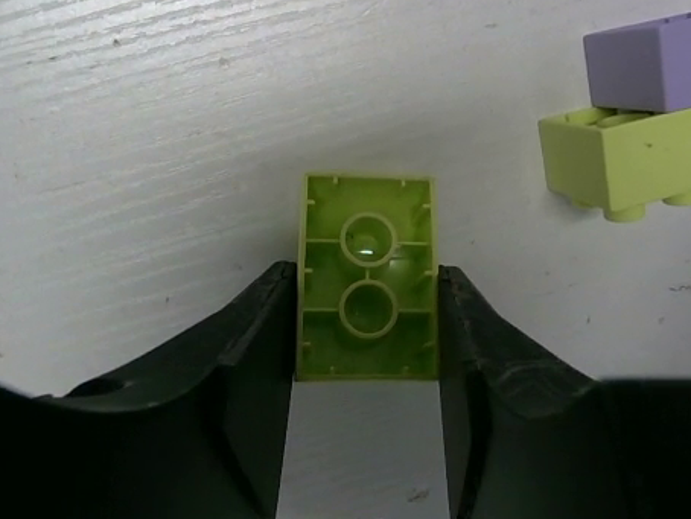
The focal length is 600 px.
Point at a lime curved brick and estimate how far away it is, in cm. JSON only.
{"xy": [366, 265], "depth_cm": 13.4}
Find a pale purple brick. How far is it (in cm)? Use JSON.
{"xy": [681, 61], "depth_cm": 12.9}
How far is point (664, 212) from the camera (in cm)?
17.2
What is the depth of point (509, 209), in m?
0.162
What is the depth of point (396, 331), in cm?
13.5
